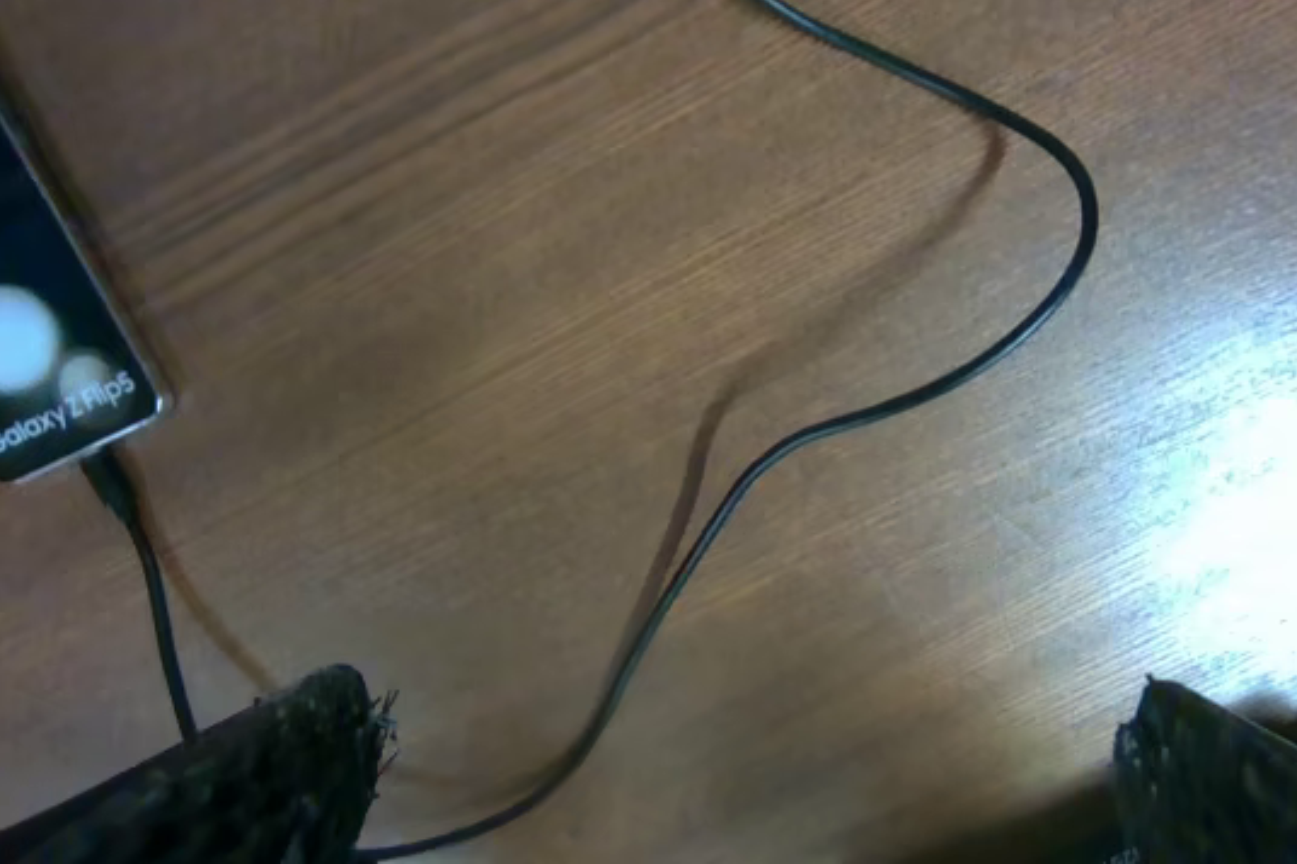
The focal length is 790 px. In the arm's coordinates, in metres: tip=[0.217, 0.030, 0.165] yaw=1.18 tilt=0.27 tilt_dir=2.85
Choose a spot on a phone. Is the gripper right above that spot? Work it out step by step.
Phone: pixel (73, 378)
Where the gripper would land: (775, 450)
Gap right in the image ≈ -0.243 m
Gap up in the image ≈ 0.022 m
Image right, in the arm's axes = (cos(yaw), sin(yaw)) = (cos(1.18), sin(1.18)) = (0.381, 0.925)
Image up, in the arm's axes = (-sin(yaw), cos(yaw)) = (-0.925, 0.381)
Move = gap right × image right + gap up × image up = -0.243 × (0.381, 0.925) + 0.022 × (-0.925, 0.381) = (-0.113, -0.216) m
Goal = tip + move = (0.217, 0.030) + (-0.113, -0.216) = (0.104, -0.186) m
Distance to move = √((-0.113)² + (-0.216)²) = 0.244 m
Lined up (within 0.02 m)? 0.244 ≥ 0.02, so no
